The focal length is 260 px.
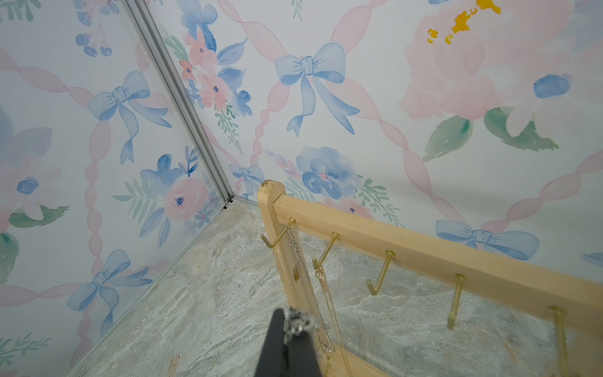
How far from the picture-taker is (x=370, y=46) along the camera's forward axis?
382 millimetres

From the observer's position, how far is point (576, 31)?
0.28 meters

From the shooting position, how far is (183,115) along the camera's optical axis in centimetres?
69.1

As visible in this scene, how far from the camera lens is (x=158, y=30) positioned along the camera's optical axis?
58.7 centimetres

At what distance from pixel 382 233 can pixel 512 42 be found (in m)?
0.29

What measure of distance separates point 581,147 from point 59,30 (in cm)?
84.6

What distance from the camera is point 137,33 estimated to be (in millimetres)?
575

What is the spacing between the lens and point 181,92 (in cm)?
66.7

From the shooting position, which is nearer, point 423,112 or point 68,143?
point 423,112

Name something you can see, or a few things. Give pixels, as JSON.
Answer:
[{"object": "necklace", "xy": [296, 322]}]

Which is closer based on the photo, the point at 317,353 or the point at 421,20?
the point at 421,20

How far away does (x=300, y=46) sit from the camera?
17.19 inches

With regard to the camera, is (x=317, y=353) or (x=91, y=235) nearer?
(x=317, y=353)

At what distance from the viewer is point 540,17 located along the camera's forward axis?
28.1 centimetres

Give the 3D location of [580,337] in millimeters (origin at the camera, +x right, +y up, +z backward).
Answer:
(139, -69, -141)

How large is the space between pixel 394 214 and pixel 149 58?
2.174ft

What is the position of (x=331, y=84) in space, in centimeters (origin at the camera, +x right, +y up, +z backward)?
(5.1, 17.1, -45.2)

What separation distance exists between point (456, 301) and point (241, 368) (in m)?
0.45
